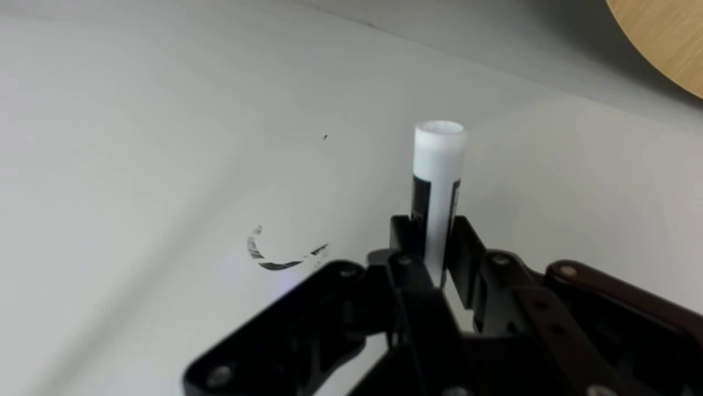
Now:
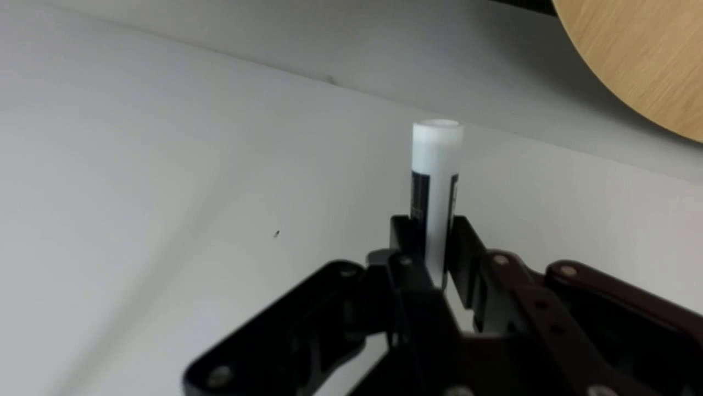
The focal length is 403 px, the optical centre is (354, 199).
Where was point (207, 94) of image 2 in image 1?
[263, 26]
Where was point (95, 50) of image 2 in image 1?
out of view
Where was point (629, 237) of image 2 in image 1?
[640, 177]
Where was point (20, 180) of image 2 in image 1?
[113, 77]
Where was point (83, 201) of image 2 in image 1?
[165, 98]
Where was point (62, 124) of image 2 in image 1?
[142, 38]
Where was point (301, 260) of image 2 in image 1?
[346, 160]
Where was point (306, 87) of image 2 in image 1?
[350, 29]
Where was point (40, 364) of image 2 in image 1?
[144, 205]
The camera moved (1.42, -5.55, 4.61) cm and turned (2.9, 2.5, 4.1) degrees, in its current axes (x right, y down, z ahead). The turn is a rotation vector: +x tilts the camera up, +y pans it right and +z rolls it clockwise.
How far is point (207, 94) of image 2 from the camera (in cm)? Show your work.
In image 1: (263, 26)
Lens distortion: small
With the camera's turn undone = (263, 26) rotated by (-2.9, -2.5, -4.1) degrees = (235, 55)
Shift in y = 55 − 94 = -39 px
Pixels from centre = 55 − 199 = -144 px
Depth = (focal length × move down − pixels from centre × move ahead) ÷ shift = (403 × (-5.55) − (-144) × 4.61) ÷ (-39) = (-2236.65 − (-663.84)) ÷ (-39) = -1572.81 ÷ (-39) = 40.3 cm
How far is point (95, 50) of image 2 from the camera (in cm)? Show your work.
In image 1: out of view, so can't triangulate
Depth by eye ≈ 43.7 cm
